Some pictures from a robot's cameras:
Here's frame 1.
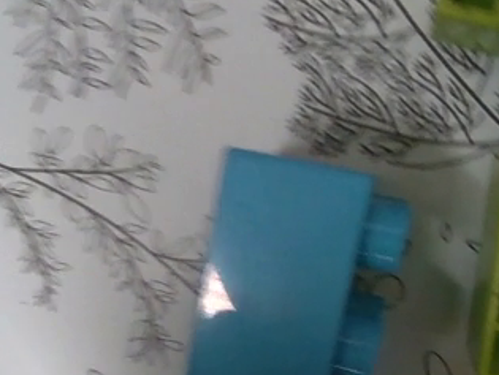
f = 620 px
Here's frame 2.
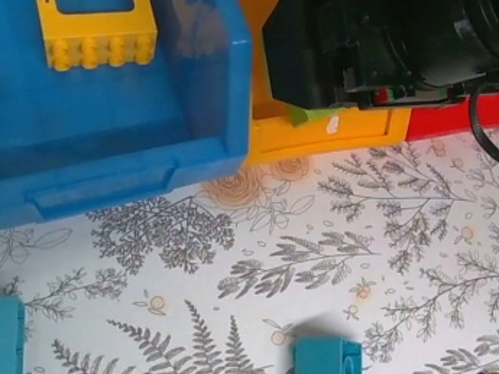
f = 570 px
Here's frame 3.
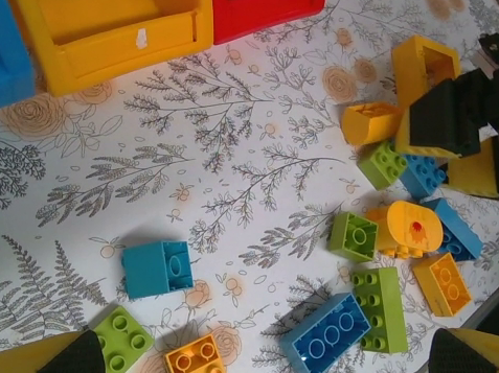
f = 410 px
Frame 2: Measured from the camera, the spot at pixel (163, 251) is 0.337 meters away.
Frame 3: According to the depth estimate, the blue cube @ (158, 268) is 0.242 meters from the camera.
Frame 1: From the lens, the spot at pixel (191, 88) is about 0.113 meters away.
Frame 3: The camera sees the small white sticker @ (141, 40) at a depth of 0.268 meters.
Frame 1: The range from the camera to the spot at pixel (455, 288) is 0.103 meters.
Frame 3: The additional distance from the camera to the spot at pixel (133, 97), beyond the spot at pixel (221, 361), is 0.044 meters.
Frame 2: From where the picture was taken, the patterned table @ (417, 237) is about 0.380 meters away.
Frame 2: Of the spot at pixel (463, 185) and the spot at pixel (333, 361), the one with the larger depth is the spot at pixel (463, 185).
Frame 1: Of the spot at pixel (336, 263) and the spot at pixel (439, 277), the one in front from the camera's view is the spot at pixel (336, 263).
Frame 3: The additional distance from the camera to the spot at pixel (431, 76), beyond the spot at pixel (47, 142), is 0.168 meters.
